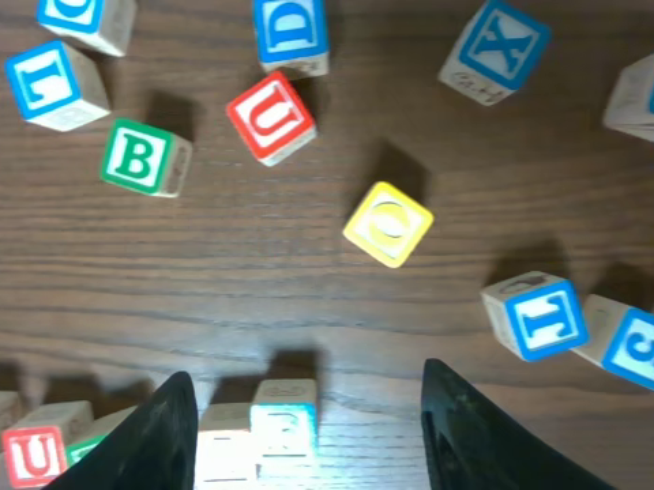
Q: distance camera the spot at pixel [324, 391]
[1] 9.3 inches [2] 15.1 inches [3] 24.5 inches [4] 5.8 inches
A: 1
Q: I'd like to know the distance between the spot at pixel [195, 372] and the spot at pixel [147, 226].
[1] 9.6 inches [2] 3.3 inches [3] 4.7 inches [4] 6.7 inches
A: 2
Q: So how far away from us is the spot at pixel [147, 226] in this picture?
[1] 14.6 inches [2] 9.1 inches
A: 2
Q: Is the spot at pixel [493, 309] in excess of 12 inches from the lens?
[1] No [2] Yes
A: 1
Q: What's the distance from my viewpoint to the spot at pixel [195, 372]?
[1] 6.4 inches [2] 9.3 inches
A: 2
Q: Say the depth of the spot at pixel [290, 400].
[1] 8.3 inches [2] 17.9 inches [3] 38.6 inches [4] 3.8 inches
A: 1
